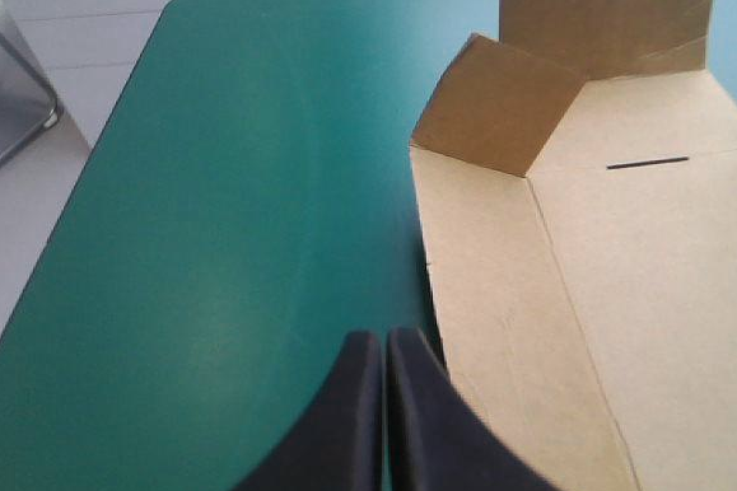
does the tool need to go right to center on the brown cardboard box at <603, 213> -> Yep
